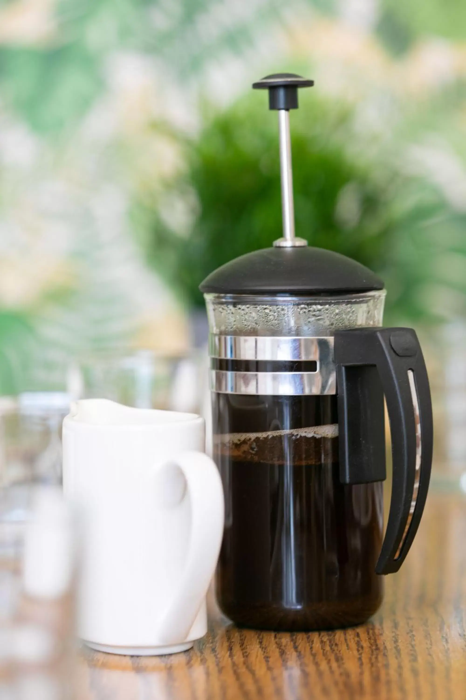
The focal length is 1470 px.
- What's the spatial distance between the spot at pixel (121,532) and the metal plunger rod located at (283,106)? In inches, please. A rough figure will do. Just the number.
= 10
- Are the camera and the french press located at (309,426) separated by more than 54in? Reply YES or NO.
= NO
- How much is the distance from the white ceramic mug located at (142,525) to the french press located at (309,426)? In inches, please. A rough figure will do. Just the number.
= 4
